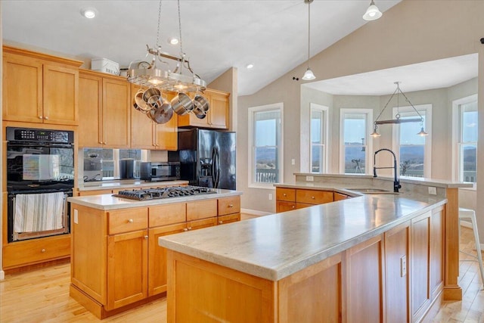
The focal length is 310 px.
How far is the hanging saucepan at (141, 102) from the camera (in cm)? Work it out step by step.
Opposite edges: (138, 90), (146, 113)
Real span ≈ 21.9 cm
Span in pixels = √((146 - 138)² + (113 - 90)²) = 24 px
Depth = focal length · real span / span in pixels = 310 · 21.9 / 24 = 282.9 cm
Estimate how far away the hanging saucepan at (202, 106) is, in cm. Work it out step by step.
Opposite edges: (201, 94), (201, 119)
Real span ≈ 22.7 cm
Span in pixels = 119 - 94 = 25 px
Depth = focal length · real span / span in pixels = 310 · 22.7 / 25 = 281.5 cm
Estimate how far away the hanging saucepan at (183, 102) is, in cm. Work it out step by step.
Opposite edges: (174, 112), (190, 97)
Real span ≈ 19.3 cm
Span in pixels = √((190 - 174)² + (112 - 97)²) = 22 px
Depth = focal length · real span / span in pixels = 310 · 19.3 / 22 = 272.0 cm
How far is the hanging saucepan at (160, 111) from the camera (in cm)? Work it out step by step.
Opposite edges: (153, 121), (171, 104)
Real span ≈ 21.5 cm
Span in pixels = √((171 - 153)² + (121 - 104)²) = 25 px
Depth = focal length · real span / span in pixels = 310 · 21.5 / 25 = 266.6 cm
